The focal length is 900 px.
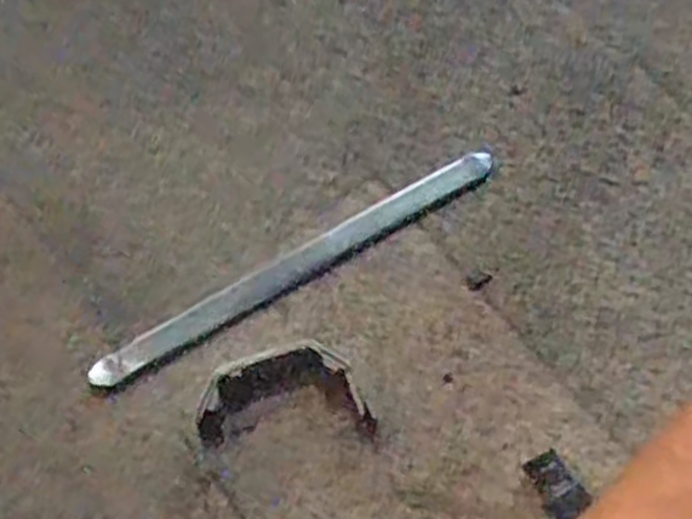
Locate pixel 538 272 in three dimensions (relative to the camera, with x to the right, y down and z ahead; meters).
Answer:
(0.125, 0.008, 0.578)

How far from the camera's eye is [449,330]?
568mm

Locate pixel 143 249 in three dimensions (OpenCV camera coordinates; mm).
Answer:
(-133, -7, 596)

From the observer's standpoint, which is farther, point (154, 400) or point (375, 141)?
point (375, 141)

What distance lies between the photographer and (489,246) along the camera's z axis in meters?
0.583

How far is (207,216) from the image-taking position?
1.966 feet

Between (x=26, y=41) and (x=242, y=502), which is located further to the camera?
(x=26, y=41)

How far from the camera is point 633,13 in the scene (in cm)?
63.6

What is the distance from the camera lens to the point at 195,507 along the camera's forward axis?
0.531m

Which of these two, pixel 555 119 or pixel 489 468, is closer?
pixel 489 468

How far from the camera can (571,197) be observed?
0.591 m

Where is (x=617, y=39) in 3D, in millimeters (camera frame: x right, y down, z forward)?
(195, -158, 638)

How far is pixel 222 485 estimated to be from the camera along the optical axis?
53.4 cm

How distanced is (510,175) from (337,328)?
15.6cm

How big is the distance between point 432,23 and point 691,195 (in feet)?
0.704

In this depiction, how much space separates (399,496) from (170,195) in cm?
24.9

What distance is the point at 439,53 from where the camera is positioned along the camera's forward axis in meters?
0.626

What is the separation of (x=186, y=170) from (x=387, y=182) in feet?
0.449

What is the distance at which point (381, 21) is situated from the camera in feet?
2.103

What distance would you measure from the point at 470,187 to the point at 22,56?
1.089 feet

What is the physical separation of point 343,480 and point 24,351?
21.6cm
